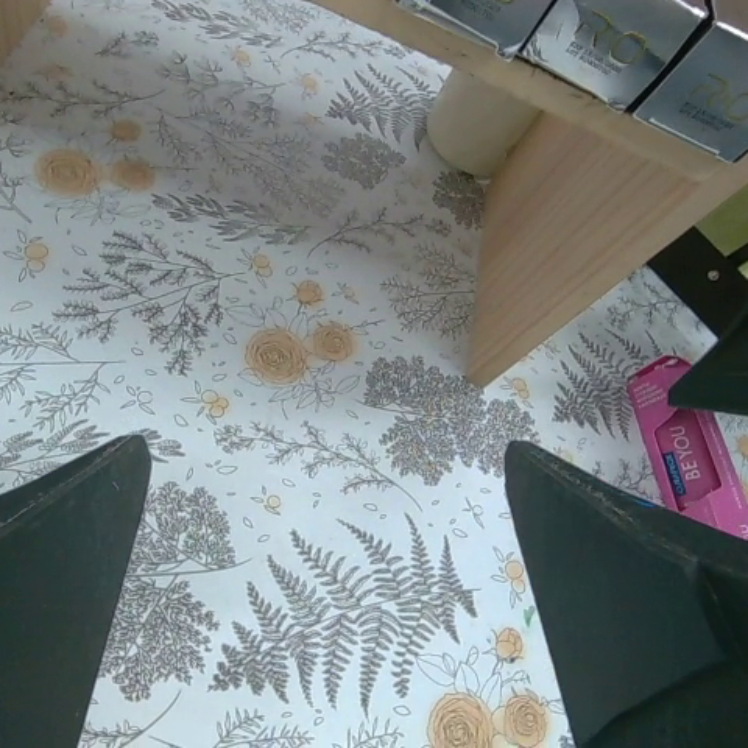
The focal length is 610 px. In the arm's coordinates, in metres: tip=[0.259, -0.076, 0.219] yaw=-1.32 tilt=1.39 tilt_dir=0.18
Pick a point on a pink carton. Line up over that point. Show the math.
Pink carton: at (688, 451)
Where the gripper would land: (198, 589)
Error right in the picture ≈ 0.328 m
Error up in the picture ≈ 0.108 m
Picture right, in the arm's axes = (cos(yaw), sin(yaw)) = (cos(-1.32), sin(-1.32)) = (0.248, -0.969)
Picture up, in the arm's axes = (-sin(yaw), cos(yaw)) = (0.969, 0.248)
Move = error right × picture right + error up × picture up = 0.328 × (0.248, -0.969) + 0.108 × (0.969, 0.248) = (0.186, -0.291) m
Target = tip + move = (0.259, -0.076) + (0.186, -0.291) = (0.445, -0.367) m
Distance to move = √(0.186² + (-0.291)²) = 0.345 m
Lined up before moving (within 0.02 m)? 0.345 ≥ 0.02, so no
